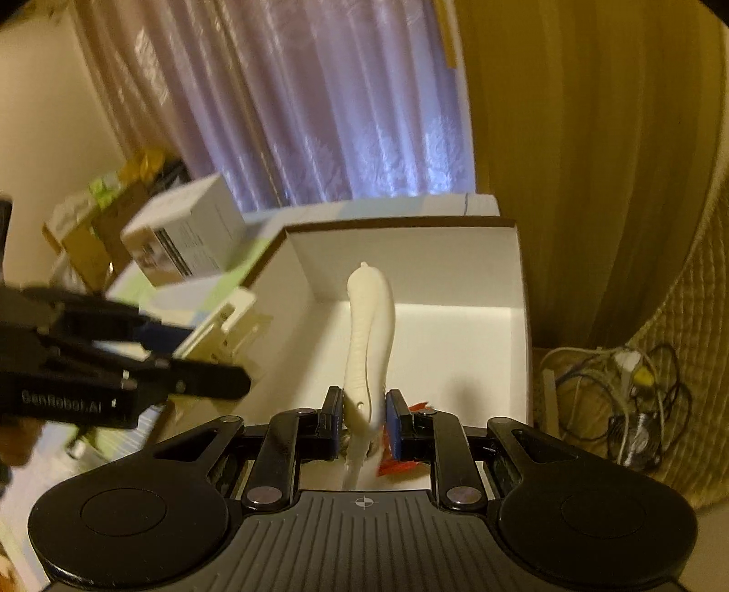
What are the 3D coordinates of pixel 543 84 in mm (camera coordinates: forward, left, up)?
(372, -269, 346)

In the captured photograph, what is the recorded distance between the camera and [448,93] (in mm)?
1084

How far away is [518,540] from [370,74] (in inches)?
56.69

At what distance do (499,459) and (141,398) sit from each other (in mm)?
125

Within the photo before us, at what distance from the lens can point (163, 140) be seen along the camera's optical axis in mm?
1434

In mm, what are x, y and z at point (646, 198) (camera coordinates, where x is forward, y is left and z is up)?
(440, -523, 216)

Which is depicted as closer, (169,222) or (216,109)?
(169,222)

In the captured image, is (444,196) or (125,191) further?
(125,191)

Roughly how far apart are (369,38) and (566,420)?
1.37 metres

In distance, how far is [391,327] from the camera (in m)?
0.17

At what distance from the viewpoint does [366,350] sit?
0.16 meters

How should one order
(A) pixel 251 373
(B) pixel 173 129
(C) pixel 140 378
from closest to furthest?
1. (C) pixel 140 378
2. (A) pixel 251 373
3. (B) pixel 173 129

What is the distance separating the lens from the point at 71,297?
150mm

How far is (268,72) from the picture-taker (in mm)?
1135

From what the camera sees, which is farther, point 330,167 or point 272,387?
point 330,167

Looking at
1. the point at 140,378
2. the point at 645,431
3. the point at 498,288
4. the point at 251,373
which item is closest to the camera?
the point at 140,378

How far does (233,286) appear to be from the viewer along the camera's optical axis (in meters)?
0.51

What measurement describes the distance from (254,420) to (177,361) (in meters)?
0.20

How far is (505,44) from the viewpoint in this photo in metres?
0.34

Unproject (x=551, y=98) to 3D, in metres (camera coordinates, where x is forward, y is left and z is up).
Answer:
(0.383, -0.286, 0.331)

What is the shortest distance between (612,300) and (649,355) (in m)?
0.16

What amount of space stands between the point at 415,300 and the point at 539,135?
1.152 feet

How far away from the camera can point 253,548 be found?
4.2cm
